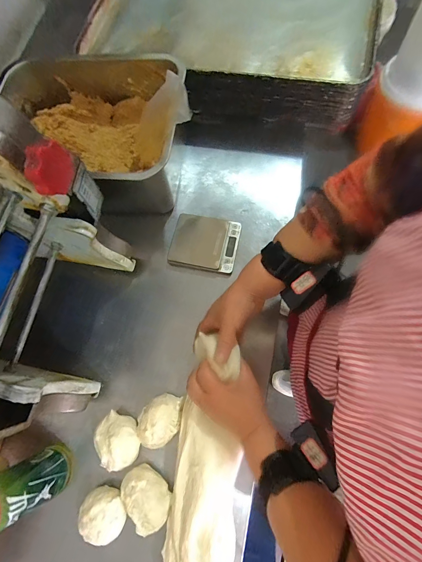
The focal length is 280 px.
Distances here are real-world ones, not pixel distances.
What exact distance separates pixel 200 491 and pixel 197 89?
2.329 ft

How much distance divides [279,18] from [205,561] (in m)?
0.99

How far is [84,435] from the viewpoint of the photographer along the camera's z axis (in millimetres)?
480

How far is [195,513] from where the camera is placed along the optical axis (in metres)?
0.37

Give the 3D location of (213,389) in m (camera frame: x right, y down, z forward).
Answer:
(0.004, 0.150, 0.381)

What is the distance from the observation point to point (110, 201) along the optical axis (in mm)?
567

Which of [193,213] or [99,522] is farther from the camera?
[193,213]

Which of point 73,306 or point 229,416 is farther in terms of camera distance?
point 73,306

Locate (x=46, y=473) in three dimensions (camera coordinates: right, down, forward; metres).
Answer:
(-0.237, 0.278, 0.401)

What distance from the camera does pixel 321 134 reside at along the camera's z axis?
1.997 feet

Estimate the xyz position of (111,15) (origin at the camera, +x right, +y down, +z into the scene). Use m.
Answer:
(-0.219, -0.583, 0.609)

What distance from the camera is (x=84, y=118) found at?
561 millimetres

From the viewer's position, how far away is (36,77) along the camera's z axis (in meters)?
0.54

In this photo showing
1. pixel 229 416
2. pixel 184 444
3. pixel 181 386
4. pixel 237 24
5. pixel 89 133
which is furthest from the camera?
pixel 237 24

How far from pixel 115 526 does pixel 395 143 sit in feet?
1.94

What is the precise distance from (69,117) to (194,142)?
254 millimetres

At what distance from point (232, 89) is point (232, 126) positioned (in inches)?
3.59

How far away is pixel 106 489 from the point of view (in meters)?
0.43

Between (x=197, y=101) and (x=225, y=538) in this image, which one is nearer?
(x=225, y=538)

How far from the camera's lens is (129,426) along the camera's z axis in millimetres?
439

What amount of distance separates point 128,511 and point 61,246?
16.03 inches

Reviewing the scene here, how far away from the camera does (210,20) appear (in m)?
0.62

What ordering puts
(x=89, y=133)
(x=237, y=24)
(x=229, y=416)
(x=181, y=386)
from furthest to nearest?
(x=237, y=24)
(x=89, y=133)
(x=181, y=386)
(x=229, y=416)
